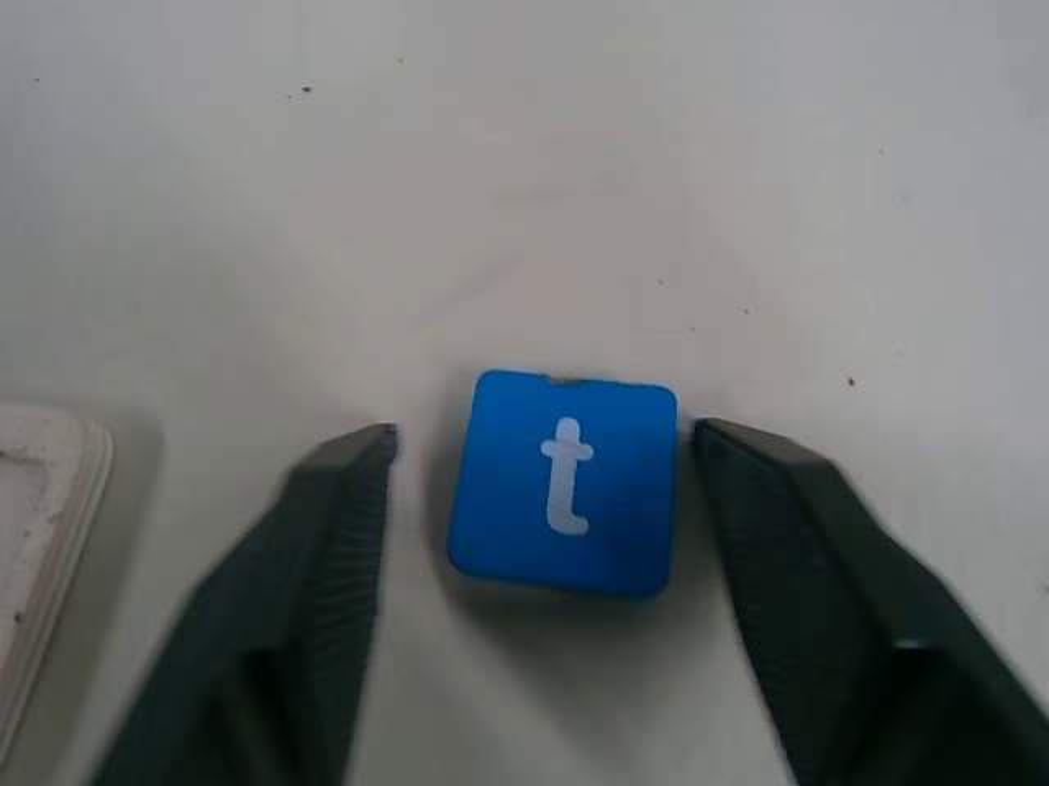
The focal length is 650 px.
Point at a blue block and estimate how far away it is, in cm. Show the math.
Location: (566, 478)
Edges: (460, 473), (672, 494)
Span in the image = √((672 − 460)² + (494 − 473)²) = 213 px
Real span ≈ 3.2 cm
Distance from the camera = focal length × real span / span in the image = 650 × 3.2 / 213 = 9.8 cm
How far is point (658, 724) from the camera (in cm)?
9.4
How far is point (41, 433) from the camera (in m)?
0.105
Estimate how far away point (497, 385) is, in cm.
10.4
